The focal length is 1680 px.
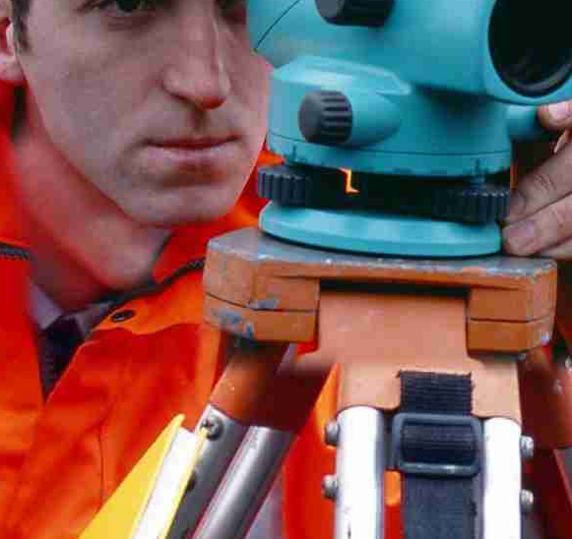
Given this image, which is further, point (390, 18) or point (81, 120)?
point (81, 120)

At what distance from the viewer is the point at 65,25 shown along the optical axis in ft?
5.60

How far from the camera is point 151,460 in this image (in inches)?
48.8

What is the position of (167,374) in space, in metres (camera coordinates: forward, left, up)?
(1.82, 0.13, -0.11)

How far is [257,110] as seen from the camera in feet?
5.55

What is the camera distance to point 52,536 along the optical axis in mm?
1788

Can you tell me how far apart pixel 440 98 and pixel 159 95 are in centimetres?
46

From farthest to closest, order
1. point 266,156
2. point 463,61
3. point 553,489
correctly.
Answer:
point 266,156 > point 553,489 > point 463,61

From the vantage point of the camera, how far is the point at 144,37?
1.66m

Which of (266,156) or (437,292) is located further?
(266,156)

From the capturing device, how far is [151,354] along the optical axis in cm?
182

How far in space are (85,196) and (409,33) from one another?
70 centimetres

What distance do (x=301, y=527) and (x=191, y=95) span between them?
0.51m

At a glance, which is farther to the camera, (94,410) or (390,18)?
(94,410)

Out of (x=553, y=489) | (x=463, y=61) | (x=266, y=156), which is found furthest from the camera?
(x=266, y=156)

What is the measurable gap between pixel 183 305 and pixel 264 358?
1.47 feet

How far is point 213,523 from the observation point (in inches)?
56.6

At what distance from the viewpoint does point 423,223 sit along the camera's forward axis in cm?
128

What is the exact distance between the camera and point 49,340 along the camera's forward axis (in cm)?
191

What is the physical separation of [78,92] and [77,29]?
6 cm

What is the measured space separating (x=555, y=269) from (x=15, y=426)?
0.70 metres

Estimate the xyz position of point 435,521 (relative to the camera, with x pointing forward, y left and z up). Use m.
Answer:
(1.20, -0.11, -0.18)

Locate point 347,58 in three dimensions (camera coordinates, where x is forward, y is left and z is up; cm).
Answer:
(131, -5, 17)
